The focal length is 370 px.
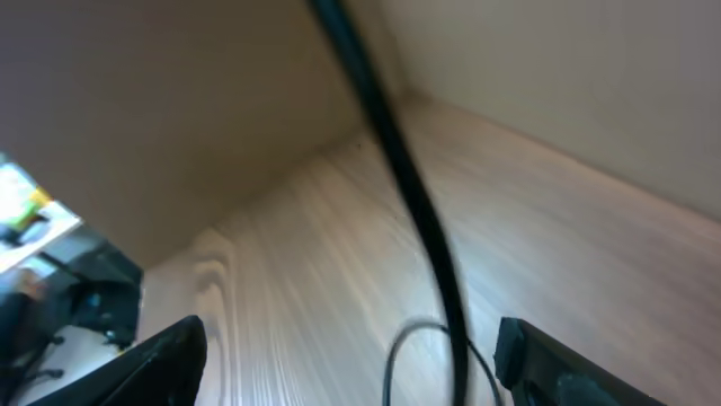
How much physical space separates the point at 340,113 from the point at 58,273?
2.180 meters

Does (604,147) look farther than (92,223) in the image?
No

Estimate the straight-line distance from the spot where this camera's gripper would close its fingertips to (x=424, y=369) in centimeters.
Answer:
36.8

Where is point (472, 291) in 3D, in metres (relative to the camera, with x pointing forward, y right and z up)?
(0.458, 0.145, -0.112)

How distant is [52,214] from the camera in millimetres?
1840

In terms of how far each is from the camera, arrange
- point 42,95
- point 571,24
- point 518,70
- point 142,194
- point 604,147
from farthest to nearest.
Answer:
1. point 142,194
2. point 42,95
3. point 518,70
4. point 604,147
5. point 571,24

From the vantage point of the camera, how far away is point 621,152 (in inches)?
17.81

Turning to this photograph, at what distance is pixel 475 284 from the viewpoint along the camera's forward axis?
0.461m

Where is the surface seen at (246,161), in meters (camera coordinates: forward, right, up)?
(0.834, -0.253, 0.092)

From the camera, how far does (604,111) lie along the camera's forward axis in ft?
1.430

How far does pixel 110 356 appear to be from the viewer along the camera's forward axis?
2.052 meters

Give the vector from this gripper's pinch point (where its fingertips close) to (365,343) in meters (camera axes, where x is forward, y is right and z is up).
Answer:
(0.380, 0.012, -0.149)

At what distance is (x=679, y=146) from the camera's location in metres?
0.379

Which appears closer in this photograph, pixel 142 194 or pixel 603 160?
pixel 603 160

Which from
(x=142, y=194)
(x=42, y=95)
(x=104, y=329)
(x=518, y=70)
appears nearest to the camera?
(x=518, y=70)

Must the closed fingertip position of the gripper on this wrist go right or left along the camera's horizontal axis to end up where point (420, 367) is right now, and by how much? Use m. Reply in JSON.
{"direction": "right", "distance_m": 0.074}

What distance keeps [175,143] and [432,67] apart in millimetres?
553

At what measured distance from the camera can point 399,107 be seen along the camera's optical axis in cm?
85.9

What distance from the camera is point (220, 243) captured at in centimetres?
80.3

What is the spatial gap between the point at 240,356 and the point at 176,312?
226 mm

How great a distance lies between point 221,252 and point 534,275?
0.605m

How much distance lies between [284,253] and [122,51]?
1.511ft

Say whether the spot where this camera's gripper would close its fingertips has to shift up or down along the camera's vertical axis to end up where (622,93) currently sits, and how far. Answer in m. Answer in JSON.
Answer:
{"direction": "up", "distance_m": 0.155}

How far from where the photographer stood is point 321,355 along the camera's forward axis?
1.614 ft

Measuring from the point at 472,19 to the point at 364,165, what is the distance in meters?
0.332

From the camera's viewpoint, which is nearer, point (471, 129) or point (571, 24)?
point (571, 24)

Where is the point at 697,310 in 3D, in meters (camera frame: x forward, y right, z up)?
(0.341, 0.321, -0.102)
